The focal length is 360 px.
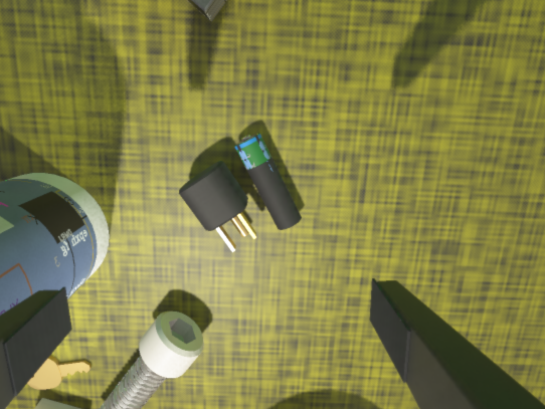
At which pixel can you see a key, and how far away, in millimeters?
(55,373), 218 millimeters

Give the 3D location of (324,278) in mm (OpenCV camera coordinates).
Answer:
(30, 43, 208)

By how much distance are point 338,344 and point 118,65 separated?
199 millimetres

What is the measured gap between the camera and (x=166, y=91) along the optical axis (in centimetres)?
17.6

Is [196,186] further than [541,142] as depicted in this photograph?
No

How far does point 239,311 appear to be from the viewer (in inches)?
8.37

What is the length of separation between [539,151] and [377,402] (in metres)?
0.177

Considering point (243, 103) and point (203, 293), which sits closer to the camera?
point (243, 103)

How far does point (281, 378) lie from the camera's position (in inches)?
8.94

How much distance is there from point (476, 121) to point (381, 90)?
0.173 ft

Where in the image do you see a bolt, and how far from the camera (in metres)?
(143, 377), 0.195 metres

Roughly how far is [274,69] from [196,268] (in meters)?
0.117

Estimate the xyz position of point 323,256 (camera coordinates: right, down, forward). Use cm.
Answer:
(2.9, 3.0, 20.4)

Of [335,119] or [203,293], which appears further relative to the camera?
[203,293]

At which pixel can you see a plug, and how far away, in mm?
(217, 201), 166 mm

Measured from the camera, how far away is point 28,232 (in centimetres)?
13.8

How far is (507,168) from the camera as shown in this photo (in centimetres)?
19.3

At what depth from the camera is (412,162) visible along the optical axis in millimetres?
191

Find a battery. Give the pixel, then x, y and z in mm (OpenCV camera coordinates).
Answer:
[267,181], at (-2, -12, 176)

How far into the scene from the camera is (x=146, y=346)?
0.188 meters

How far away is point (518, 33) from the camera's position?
0.174m
